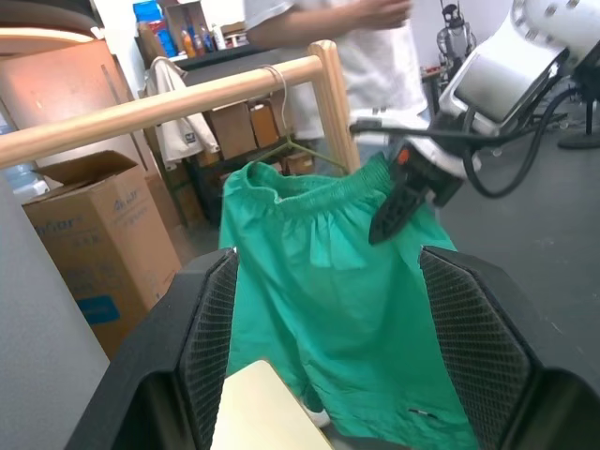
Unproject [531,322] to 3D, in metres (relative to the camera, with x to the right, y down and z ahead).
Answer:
(0.041, 0.017, 0.066)

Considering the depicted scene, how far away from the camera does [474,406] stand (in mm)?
77

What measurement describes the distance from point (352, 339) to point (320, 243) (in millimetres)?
115

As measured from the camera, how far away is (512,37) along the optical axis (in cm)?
26.3

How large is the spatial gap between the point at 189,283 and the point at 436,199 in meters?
0.282

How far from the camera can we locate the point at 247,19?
892 mm

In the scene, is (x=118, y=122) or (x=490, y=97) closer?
(x=490, y=97)

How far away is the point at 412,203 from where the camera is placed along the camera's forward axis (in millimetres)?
325

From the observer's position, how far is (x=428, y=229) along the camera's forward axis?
347mm

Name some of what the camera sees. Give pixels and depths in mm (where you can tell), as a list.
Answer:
- cardboard box (84, 243)
- white shirt (356, 47): 891 mm
- wooden rail (159, 107): 457 mm

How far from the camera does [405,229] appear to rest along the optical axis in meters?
0.350

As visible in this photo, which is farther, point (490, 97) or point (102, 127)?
point (102, 127)

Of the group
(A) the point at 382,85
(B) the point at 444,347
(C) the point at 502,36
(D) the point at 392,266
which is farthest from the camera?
(A) the point at 382,85

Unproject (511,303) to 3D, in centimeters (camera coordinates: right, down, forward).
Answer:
(4.0, 1.5, 7.0)

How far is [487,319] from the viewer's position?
72 mm

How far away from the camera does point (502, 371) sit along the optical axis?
0.221 feet

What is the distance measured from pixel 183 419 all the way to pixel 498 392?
0.191 feet

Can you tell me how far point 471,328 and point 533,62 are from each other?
257mm
